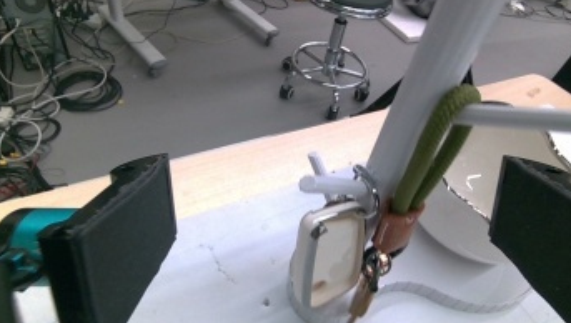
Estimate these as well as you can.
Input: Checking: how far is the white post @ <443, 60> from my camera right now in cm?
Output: Maybe 12.3 centimetres.
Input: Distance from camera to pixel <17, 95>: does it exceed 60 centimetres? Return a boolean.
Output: true
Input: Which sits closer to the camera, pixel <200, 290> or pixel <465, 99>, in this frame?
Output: Pixel <465, 99>, by the look of it.
